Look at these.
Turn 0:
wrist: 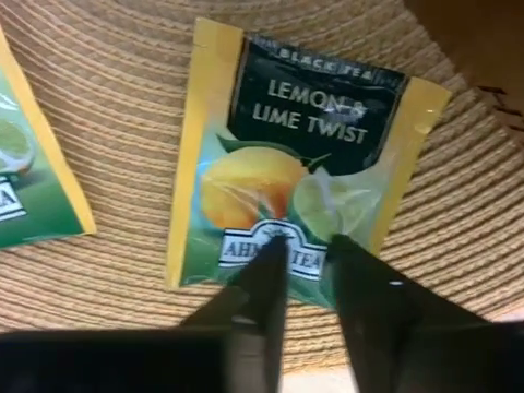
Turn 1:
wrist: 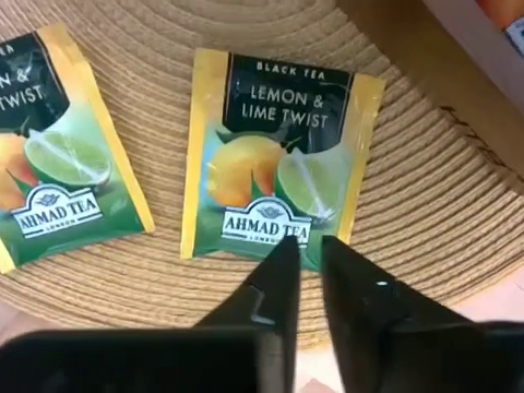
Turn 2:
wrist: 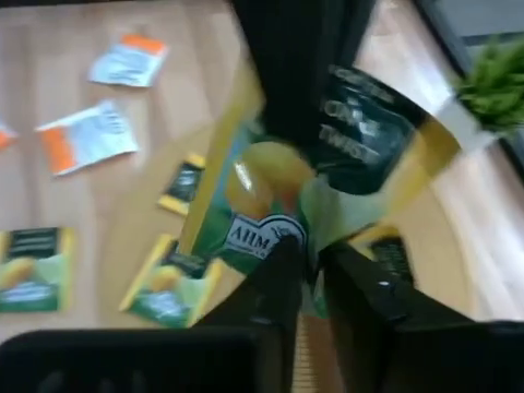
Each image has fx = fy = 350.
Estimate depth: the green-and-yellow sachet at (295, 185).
98 mm

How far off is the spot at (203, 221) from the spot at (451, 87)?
496 mm

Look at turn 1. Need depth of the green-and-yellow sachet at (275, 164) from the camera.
129 mm

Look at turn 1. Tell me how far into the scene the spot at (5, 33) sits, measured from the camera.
124 mm

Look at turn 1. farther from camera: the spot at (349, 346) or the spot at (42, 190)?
the spot at (42, 190)

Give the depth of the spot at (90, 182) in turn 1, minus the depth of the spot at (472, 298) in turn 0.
28 mm

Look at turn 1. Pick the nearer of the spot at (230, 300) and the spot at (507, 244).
the spot at (230, 300)

